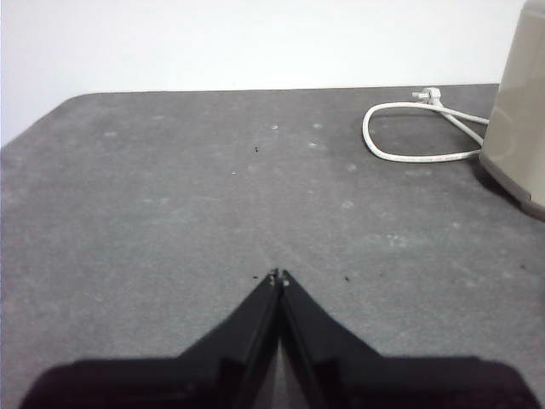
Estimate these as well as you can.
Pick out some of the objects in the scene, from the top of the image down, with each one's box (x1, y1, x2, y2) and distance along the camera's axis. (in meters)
1. beige plastic appliance: [479, 0, 545, 220], 0.375 m
2. white power cord: [362, 88, 490, 163], 0.627 m

